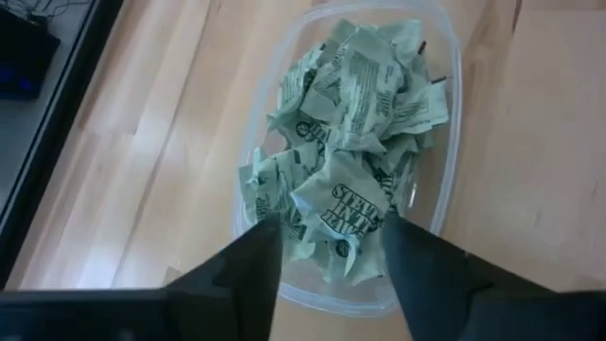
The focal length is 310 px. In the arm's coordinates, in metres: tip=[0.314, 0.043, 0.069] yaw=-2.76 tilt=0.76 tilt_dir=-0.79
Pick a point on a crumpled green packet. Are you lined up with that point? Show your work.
Crumpled green packet: pixel (346, 205)
Spot straight below the gripper: (344, 232)
Gap right in the picture ~ 0.002 m
Gap up in the picture ~ 0.010 m
Picture right, in the arm's axes = (cos(yaw), sin(yaw)) = (cos(-2.76), sin(-2.76)) = (-0.928, -0.372)
Picture up, in the arm's axes = (-sin(yaw), cos(yaw)) = (0.372, -0.928)
Move = gap right * picture right + gap up * picture up = 0.002 * (-0.928, -0.372) + 0.010 * (0.372, -0.928) = (0.002, -0.010) m
New position = tip + move = (0.314, 0.043) + (0.002, -0.010) = (0.316, 0.033) m
Length of the move = sqrt(0.002**2 + (-0.010)**2) = 0.010 m
Lined up (within 0.02 m)? 0.010 < 0.02, so yes
